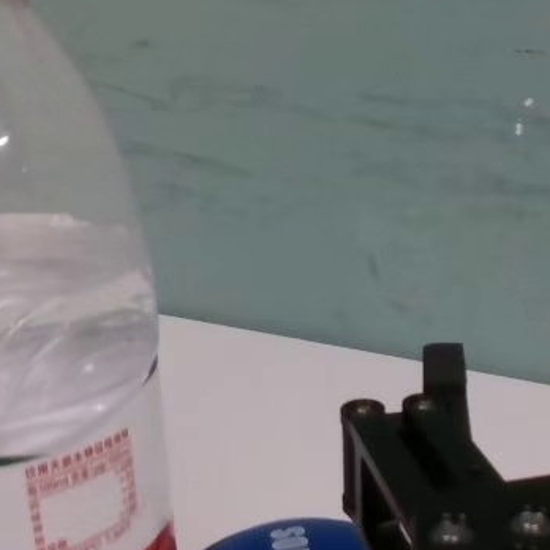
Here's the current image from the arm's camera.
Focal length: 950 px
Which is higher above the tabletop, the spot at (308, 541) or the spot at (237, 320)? spot at (308, 541)
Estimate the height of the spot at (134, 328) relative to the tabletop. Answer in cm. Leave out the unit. 14.5
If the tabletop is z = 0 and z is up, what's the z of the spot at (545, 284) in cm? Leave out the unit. 5.1
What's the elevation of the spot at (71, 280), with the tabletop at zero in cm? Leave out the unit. 15.9
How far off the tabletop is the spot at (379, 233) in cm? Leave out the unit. 6.6
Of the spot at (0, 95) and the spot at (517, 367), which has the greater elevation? spot at (0, 95)
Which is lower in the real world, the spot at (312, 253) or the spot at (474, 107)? spot at (312, 253)
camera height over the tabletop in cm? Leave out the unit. 22.1
